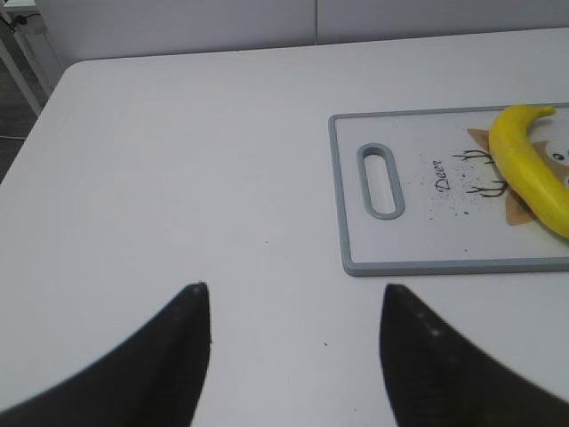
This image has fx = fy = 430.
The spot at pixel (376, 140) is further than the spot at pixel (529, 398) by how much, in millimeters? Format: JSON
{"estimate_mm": 446}

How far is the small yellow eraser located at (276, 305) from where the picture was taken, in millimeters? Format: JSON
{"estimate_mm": null}

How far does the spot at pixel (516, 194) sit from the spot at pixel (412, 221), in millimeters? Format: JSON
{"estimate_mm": 112}

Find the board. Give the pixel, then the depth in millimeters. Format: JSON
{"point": [400, 240], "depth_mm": 418}

